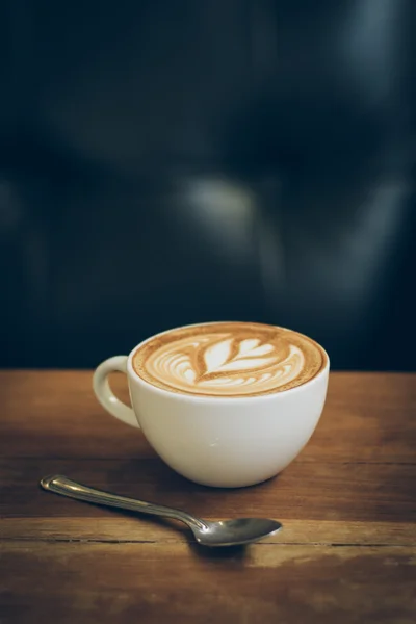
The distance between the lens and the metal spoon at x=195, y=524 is 45.5 cm.
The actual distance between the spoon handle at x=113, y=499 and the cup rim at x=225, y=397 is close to 8.4 cm.
